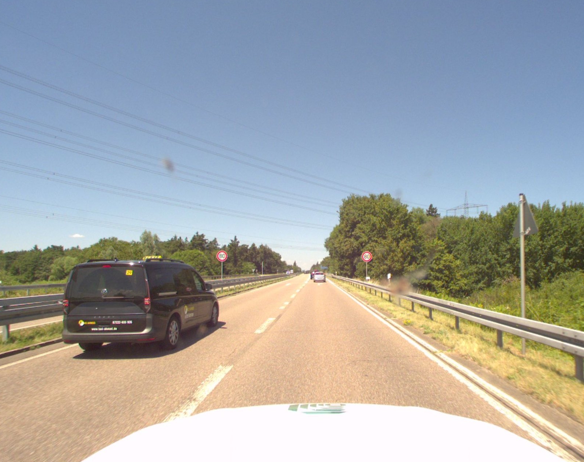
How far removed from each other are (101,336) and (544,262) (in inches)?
2405

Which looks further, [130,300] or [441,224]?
[441,224]

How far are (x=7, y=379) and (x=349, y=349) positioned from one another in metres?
5.44

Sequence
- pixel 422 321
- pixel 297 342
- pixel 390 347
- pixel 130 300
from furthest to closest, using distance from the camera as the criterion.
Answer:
pixel 422 321 → pixel 297 342 → pixel 390 347 → pixel 130 300

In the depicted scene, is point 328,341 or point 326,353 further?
point 328,341

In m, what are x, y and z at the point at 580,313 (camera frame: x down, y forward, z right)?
(1.56, 6.36, 5.54)

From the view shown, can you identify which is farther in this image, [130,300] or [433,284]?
[433,284]

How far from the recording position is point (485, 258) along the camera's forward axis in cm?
5257

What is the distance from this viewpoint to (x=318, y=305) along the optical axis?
51.2ft

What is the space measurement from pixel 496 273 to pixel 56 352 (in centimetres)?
6460

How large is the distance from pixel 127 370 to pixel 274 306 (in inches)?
413

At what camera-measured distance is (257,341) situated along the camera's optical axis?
768 cm

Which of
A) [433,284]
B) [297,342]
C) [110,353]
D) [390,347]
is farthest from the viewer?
[433,284]

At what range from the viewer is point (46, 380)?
5189 millimetres

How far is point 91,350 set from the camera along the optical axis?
4731mm

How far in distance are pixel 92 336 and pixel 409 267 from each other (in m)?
33.2

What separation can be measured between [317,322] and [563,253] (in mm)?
55346

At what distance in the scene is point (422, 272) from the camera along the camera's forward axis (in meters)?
42.2

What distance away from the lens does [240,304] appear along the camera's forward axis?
1684 cm

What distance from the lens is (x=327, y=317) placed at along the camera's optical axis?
1140cm

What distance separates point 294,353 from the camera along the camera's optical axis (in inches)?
252

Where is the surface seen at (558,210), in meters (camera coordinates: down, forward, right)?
(-3.27, 55.14, 42.85)

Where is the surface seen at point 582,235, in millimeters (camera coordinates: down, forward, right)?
(710, 50726, 43574)
